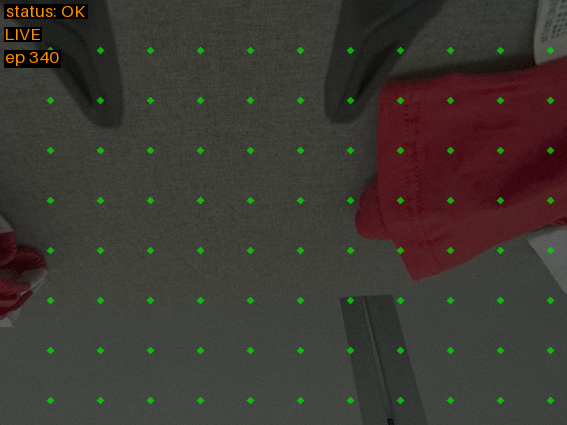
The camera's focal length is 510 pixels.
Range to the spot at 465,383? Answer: About 688 millimeters from the camera.
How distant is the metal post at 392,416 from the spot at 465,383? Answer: The distance is about 105 millimeters.
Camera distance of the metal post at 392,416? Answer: Roughly 665 millimeters from the viewpoint.
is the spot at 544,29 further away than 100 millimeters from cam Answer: yep
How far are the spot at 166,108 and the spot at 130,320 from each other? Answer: roughly 551 millimeters
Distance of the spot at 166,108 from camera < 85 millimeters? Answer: nope
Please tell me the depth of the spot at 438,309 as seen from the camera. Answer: Looks like 738 millimeters.
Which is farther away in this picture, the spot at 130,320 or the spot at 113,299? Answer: The spot at 130,320 is farther.
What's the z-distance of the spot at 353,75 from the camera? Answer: The spot at 353,75 sits about 91 millimeters away.
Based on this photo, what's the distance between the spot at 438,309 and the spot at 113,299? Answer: Estimated: 501 millimeters.
